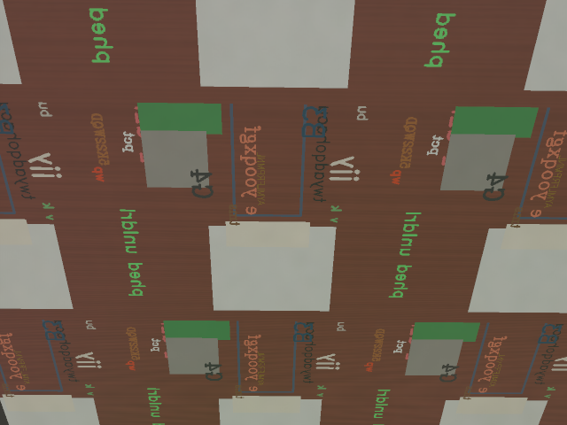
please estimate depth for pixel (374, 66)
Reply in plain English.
Around 8.9 inches.
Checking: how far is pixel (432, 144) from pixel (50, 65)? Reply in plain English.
Somewhere around 4.7 inches.
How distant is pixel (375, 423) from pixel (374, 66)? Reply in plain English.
~7.1 inches
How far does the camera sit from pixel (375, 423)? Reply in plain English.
Pixel (375, 423) sits about 13.4 inches away.
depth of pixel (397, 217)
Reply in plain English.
Its depth is about 10.3 inches.
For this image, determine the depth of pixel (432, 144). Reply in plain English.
About 9.6 inches.
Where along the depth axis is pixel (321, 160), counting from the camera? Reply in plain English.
9.7 inches.
